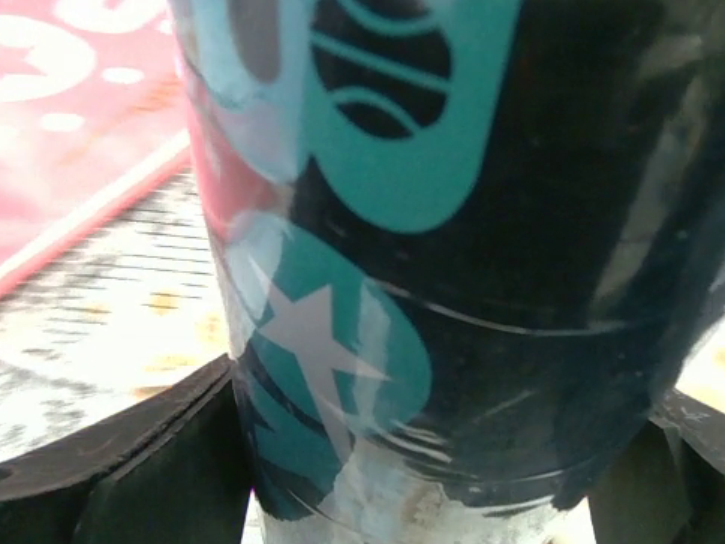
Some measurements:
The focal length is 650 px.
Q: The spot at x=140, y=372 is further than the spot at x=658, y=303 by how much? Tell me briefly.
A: About 0.319 metres further away.
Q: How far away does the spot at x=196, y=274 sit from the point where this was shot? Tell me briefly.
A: Roughly 0.423 metres.
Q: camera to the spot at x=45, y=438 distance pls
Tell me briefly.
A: Maybe 0.363 metres.
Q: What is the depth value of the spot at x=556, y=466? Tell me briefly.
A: I'd say 0.089 metres.
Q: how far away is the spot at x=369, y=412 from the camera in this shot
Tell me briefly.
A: Estimated at 0.084 metres.
